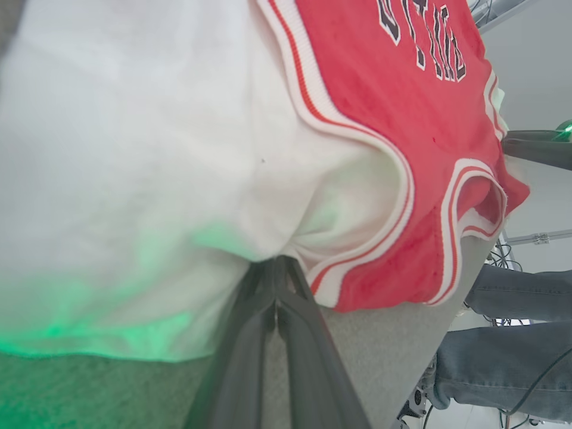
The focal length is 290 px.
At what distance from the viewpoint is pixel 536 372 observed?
0.54 meters

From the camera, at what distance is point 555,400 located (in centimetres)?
51.2

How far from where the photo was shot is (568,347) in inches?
20.89

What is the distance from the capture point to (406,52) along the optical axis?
152 mm

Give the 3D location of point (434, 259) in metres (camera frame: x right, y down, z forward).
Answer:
(0.074, 0.022, 0.149)

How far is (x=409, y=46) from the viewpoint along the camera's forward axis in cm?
15.5

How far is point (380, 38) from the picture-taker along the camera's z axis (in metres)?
0.13

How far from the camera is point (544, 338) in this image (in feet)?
1.85

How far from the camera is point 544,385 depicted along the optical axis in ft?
1.73

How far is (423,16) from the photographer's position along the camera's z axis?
0.578 feet
